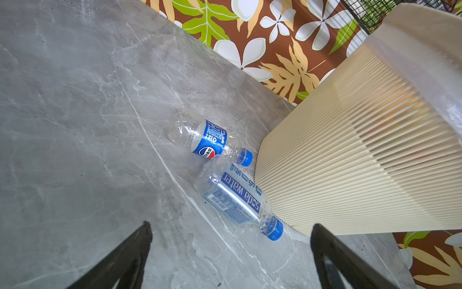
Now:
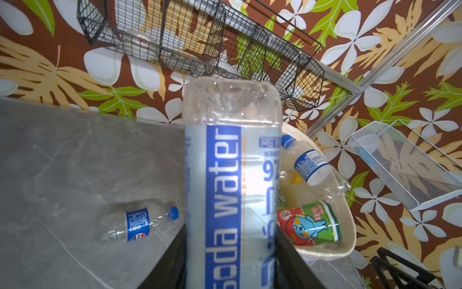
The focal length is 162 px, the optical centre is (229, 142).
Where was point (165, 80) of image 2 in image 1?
[261, 8]
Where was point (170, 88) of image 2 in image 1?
[261, 22]
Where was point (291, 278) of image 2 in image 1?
on the gripper
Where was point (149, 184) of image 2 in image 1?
[221, 108]
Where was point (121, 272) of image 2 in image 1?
[189, 175]
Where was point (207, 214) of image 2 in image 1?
moved
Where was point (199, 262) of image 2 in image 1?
moved
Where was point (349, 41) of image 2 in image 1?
out of view
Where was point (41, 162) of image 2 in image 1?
[130, 40]
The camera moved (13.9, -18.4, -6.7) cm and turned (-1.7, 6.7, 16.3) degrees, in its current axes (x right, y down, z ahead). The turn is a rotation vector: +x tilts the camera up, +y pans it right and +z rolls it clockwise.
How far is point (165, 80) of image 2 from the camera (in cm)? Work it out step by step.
Match in image 1: (261, 8)
Lens distortion: small, but non-square pixels can throw off triangulation
Depth ≈ 51.2 cm
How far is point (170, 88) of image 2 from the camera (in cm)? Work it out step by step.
Match in image 1: (261, 22)
Lens distortion: small, but non-square pixels can throw off triangulation
Depth ≈ 53.6 cm
